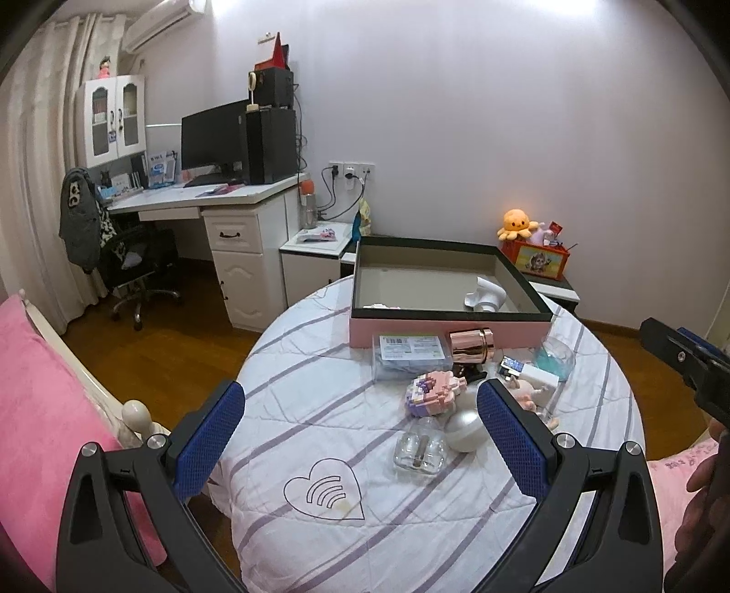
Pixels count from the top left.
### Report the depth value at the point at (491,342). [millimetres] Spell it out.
Two hundred ninety-nine millimetres

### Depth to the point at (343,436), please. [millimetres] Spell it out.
Two hundred forty-seven millimetres

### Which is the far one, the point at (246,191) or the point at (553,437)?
The point at (246,191)

